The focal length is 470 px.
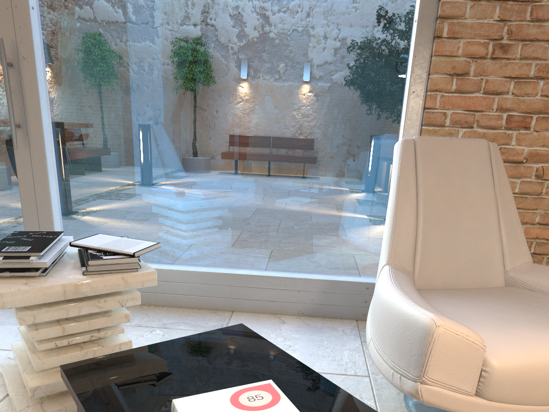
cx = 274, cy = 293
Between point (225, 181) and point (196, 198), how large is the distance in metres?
0.19

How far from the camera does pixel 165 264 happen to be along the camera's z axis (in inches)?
105

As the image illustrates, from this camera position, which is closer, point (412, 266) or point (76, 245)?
point (76, 245)

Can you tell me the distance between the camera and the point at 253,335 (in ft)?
5.09

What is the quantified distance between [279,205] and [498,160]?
3.49ft

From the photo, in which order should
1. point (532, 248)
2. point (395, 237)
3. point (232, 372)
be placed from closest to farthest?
point (232, 372) → point (395, 237) → point (532, 248)

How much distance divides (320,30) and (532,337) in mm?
1689

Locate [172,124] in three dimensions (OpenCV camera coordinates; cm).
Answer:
(-52, -87, 241)

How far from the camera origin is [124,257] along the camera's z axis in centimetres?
160

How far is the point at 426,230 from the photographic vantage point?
1.89 meters

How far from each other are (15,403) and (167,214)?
4.21ft

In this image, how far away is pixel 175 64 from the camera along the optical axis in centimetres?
231

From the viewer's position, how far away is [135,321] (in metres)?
2.47

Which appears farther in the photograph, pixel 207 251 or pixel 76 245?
pixel 207 251

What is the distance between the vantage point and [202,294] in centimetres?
264

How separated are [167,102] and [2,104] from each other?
2.88 feet

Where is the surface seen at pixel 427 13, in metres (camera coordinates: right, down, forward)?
(0.69, -1.26, 2.10)

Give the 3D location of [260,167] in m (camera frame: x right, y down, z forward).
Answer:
(-0.07, -0.66, 2.44)

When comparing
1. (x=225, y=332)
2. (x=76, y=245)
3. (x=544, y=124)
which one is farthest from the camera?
(x=544, y=124)

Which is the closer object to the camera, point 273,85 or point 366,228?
point 273,85

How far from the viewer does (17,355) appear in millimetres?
1773

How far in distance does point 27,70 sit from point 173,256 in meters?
1.16

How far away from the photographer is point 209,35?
2257mm
